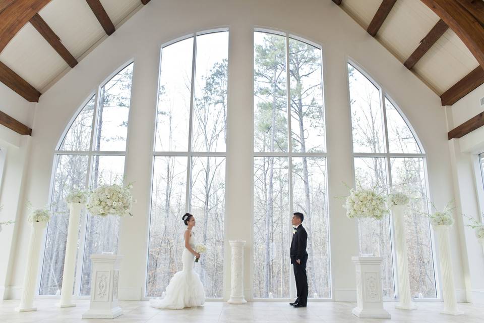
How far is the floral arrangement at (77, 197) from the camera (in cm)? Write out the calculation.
Edges: (66, 196), (87, 196)
True span ≈ 36.1 cm
Apparent span = 87 − 66 = 21 px
Focal length ≈ 380 px
Distance = focal length × true span / apparent span = 380 × 36.1 / 21 = 653.2 cm
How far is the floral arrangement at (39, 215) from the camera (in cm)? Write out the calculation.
Edges: (29, 215), (50, 215)
True span ≈ 33.9 cm
Apparent span = 50 − 29 = 21 px
Distance = focal length × true span / apparent span = 380 × 33.9 / 21 = 613.4 cm
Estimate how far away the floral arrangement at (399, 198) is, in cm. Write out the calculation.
Edges: (387, 199), (409, 197)
True span ≈ 37.4 cm
Apparent span = √((409 − 387)² + (199 − 197)²) = 22 px
Distance = focal length × true span / apparent span = 380 × 37.4 / 22 = 646.0 cm
